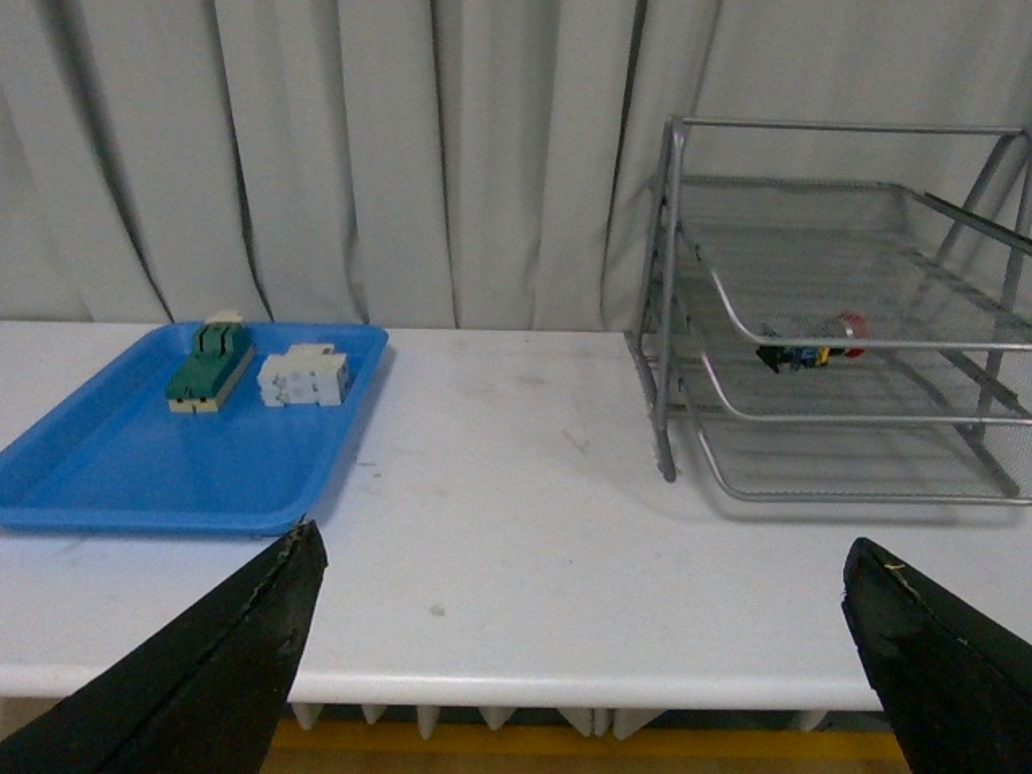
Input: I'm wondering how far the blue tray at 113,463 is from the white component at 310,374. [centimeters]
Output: 17.7 centimeters
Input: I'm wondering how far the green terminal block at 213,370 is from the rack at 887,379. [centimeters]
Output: 68.4 centimeters
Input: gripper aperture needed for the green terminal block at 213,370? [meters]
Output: 0.054 meters
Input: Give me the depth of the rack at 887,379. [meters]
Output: 0.676 meters
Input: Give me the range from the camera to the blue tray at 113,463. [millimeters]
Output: 540 millimeters
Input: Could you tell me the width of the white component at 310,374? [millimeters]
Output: 80 millimeters
